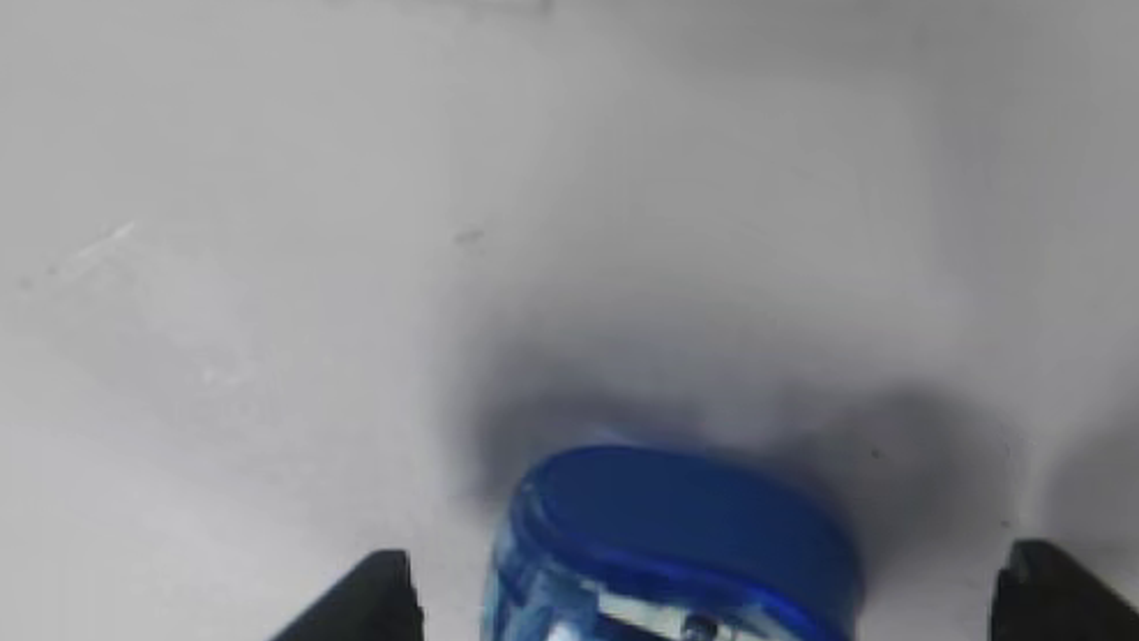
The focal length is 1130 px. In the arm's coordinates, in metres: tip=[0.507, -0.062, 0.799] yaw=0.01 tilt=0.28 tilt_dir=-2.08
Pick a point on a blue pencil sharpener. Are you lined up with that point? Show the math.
Blue pencil sharpener: at (669, 630)
Where the gripper would land: (699, 577)
Offset right in the picture ≈ -0.002 m
Offset up in the picture ≈ 0.004 m
Picture right, in the arm's axes = (cos(yaw), sin(yaw)) = (cos(0.01), sin(0.01)) = (1.000, 0.010)
Picture up, in the arm's axes = (-sin(yaw), cos(yaw)) = (-0.010, 1.000)
Move = offset right × picture right + offset up × picture up = -0.002 × (1.000, 0.010) + 0.004 × (-0.010, 1.000) = (-0.002, 0.004) m
Target = tip + move = (0.507, -0.062) + (-0.002, 0.004) = (0.505, -0.058) m
Distance to move = √((-0.002)² + 0.004²) = 0.004 m
Lined up (within 0.02 m)? 0.004 < 0.02, so yes
